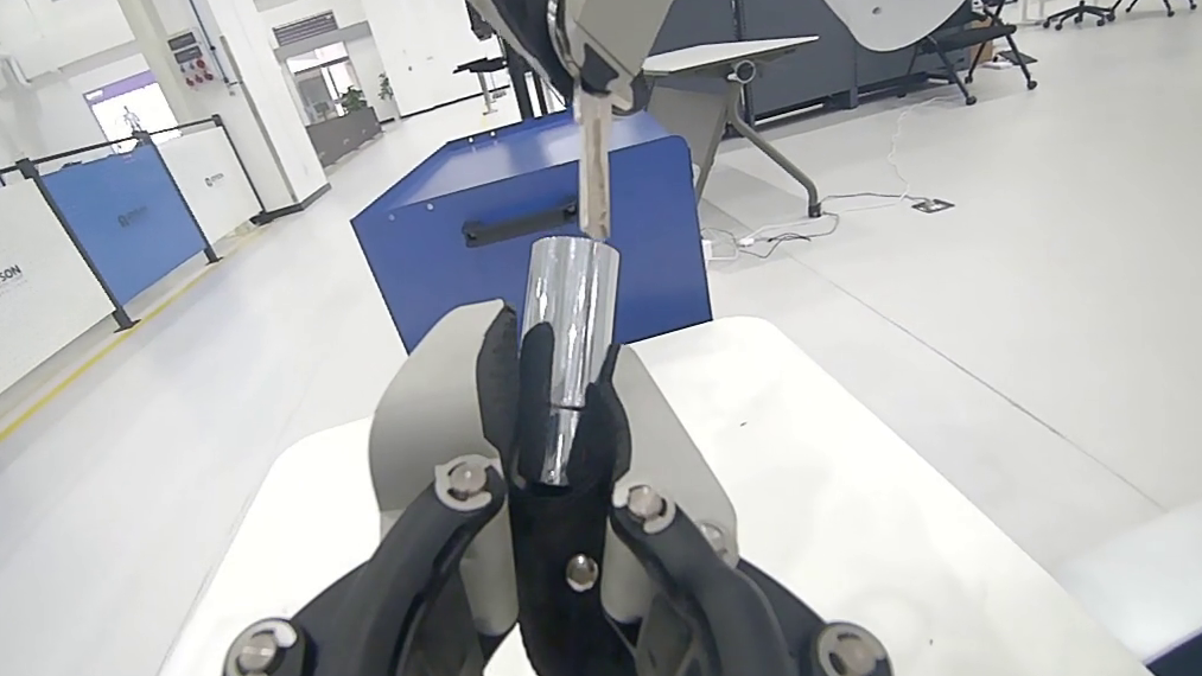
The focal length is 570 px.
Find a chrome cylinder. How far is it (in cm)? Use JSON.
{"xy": [572, 280], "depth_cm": 11.5}
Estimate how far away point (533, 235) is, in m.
0.673
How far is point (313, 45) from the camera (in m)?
6.451
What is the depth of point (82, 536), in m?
1.723
